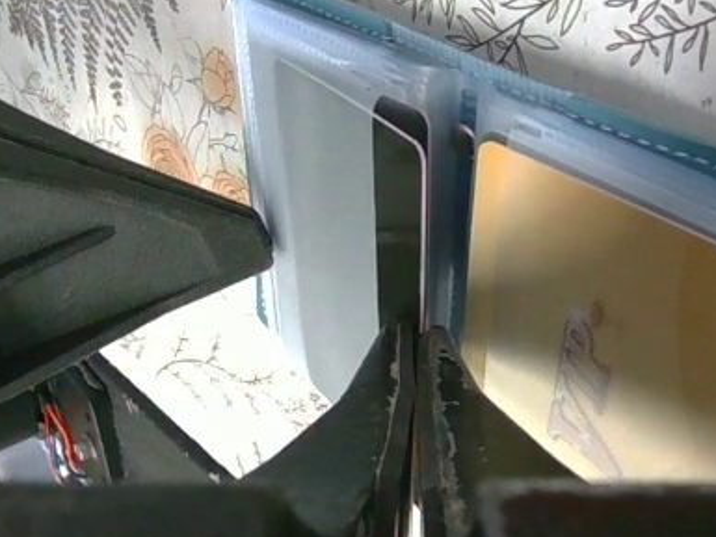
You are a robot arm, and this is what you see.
Operator: What's the camera's distance to the surface at 331,225 in cm?
Robot: 17.4
Operator: How far off is the surface at 458,30 from whoever took this picture in cm?
Robot: 14.7
Operator: Which one is less deep in the scene, the surface at 543,378 or the surface at 203,381?
Robot: surface at 543,378
Operator: Can you measure the surface at 458,30 to the surface at 289,23 in cm?
Robot: 4.3
